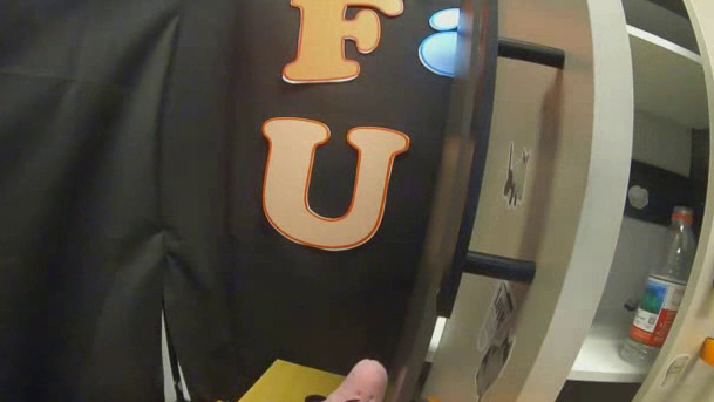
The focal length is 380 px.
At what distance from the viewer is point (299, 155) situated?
2.534 feet

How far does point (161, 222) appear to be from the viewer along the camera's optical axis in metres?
0.739

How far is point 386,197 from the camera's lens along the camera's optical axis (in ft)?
2.453

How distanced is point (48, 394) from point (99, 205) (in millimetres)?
446

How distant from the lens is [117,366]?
2.042 ft

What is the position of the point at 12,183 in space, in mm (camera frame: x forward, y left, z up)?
(403, 536, 49)

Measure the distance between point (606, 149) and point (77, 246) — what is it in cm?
74.5

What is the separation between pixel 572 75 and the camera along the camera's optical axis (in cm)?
11.4

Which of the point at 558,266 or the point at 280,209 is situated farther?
the point at 280,209

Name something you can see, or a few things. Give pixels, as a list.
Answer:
- cabinet (664,55)
- bottle (660,290)

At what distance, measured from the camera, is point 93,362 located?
56.2cm

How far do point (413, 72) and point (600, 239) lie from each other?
727 millimetres

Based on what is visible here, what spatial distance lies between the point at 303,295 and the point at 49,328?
53.6 centimetres

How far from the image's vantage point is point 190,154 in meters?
0.755

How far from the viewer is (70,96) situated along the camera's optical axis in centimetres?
49.8

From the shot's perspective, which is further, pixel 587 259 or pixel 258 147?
pixel 258 147

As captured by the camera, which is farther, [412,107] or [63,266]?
[412,107]

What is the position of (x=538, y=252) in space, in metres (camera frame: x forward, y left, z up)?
(0.131, -0.070, -0.021)
